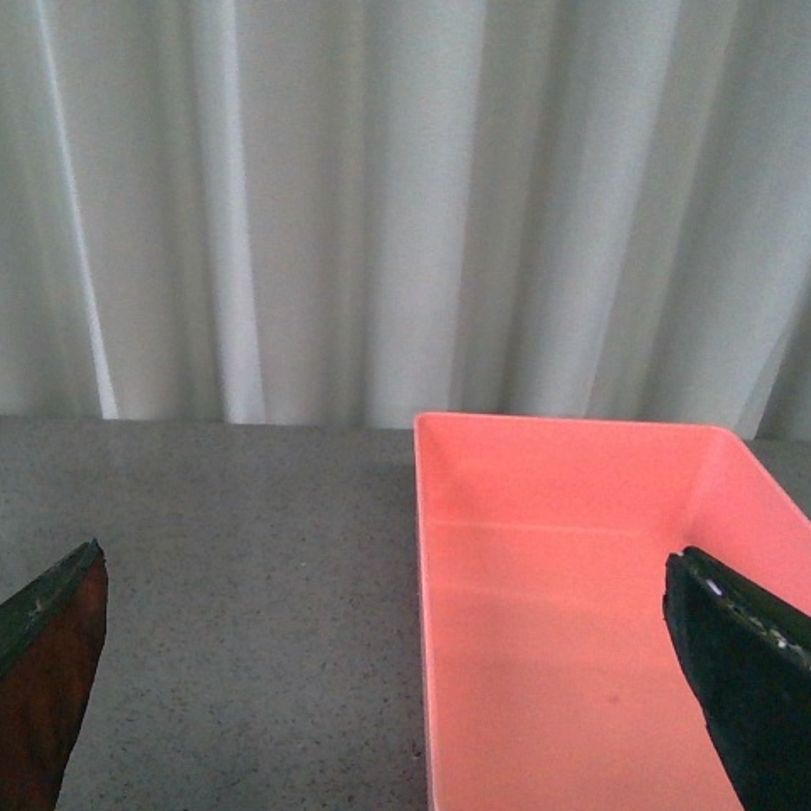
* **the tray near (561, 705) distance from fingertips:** 38.3 centimetres.
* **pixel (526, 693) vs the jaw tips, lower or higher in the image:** Lower.
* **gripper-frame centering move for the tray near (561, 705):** Right by 14.2 centimetres, then down by 29.7 centimetres.
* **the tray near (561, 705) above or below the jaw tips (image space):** Below.
